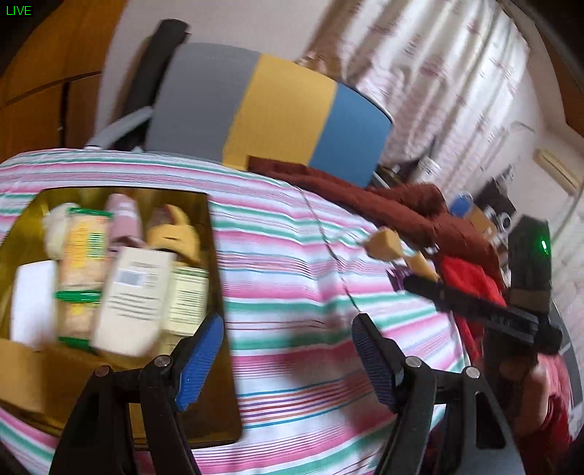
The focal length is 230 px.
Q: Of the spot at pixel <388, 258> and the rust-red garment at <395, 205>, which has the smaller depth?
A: The spot at pixel <388, 258>.
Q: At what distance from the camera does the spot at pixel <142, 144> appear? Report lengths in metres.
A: 0.793 metres.
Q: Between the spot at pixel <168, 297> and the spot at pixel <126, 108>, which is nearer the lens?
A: The spot at pixel <168, 297>.
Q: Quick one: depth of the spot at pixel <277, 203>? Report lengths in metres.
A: 0.424 metres.
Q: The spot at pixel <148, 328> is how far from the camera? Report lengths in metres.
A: 0.128 metres.
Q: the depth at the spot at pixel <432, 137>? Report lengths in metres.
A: 1.064 metres.
